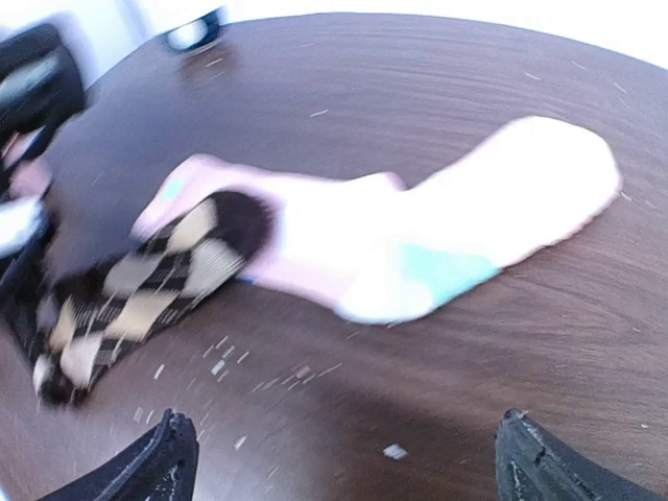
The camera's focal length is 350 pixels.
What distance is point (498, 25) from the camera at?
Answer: 38.8 cm
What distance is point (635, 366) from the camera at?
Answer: 13.7 cm
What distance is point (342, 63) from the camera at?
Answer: 36.1 cm
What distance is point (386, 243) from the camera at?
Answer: 19.9 cm
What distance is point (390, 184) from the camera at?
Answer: 22.6 cm
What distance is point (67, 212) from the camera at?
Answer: 30.3 cm
